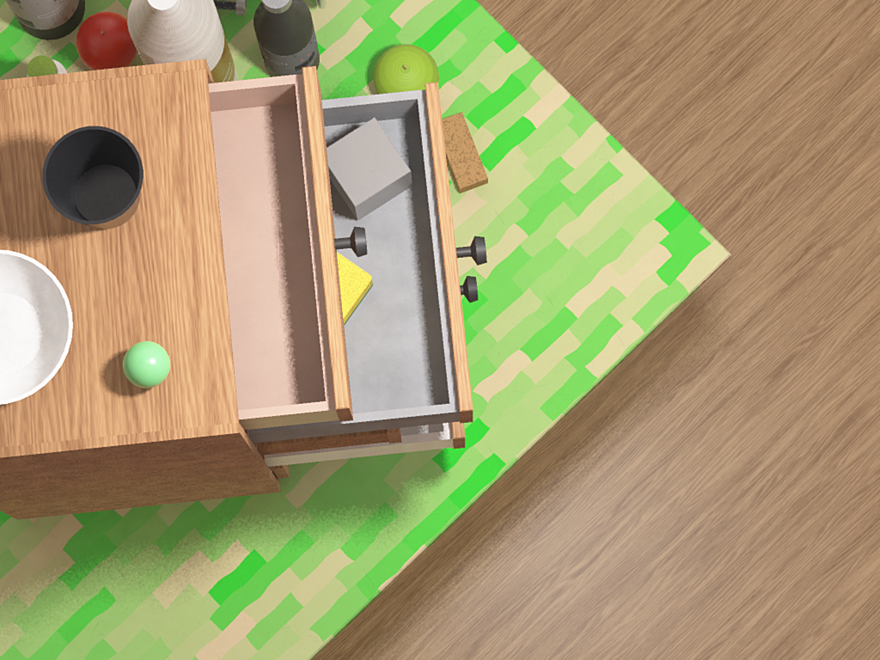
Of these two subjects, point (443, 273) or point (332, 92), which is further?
point (332, 92)

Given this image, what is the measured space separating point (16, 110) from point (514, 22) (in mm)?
1369

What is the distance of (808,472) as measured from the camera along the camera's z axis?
3.34m

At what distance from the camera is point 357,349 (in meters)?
2.33

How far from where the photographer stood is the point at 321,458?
2488 mm

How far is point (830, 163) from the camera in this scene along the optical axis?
341.2cm

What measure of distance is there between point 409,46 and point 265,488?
0.49 metres

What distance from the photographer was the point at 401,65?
2617mm

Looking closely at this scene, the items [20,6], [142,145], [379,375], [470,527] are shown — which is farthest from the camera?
[470,527]

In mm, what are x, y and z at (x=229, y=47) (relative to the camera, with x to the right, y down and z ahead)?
(-219, -293, 2595)

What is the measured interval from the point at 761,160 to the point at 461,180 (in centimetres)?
88.4

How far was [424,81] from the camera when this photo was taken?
2.62 metres

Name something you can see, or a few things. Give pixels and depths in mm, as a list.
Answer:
- bolt (232, 5): 2683 mm
- block (367, 168): 2301 mm

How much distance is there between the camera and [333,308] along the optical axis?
216.4 cm

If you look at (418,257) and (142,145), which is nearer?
(142,145)

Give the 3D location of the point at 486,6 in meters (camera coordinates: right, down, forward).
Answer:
(0.065, -0.446, 3.454)

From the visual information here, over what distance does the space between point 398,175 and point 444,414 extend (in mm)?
225

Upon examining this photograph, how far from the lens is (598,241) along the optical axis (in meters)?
2.65
